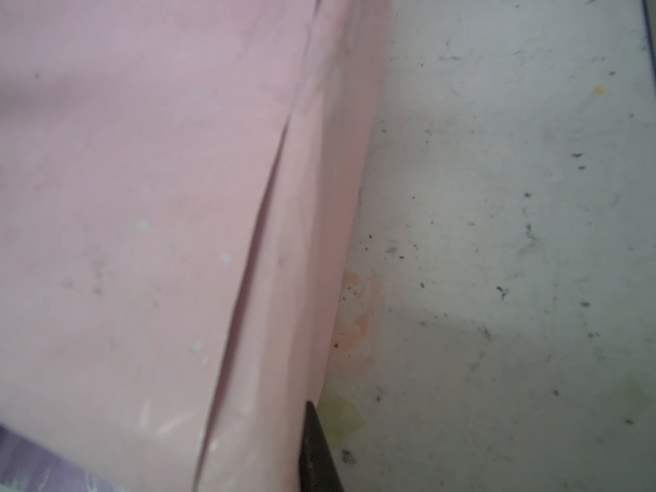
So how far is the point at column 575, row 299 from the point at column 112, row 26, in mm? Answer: 171
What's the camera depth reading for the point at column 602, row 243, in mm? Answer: 119
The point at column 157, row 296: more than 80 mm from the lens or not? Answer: No
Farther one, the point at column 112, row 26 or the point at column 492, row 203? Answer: point at column 492, row 203
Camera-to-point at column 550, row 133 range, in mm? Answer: 134
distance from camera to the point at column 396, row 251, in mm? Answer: 125
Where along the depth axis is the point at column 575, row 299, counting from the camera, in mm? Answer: 114
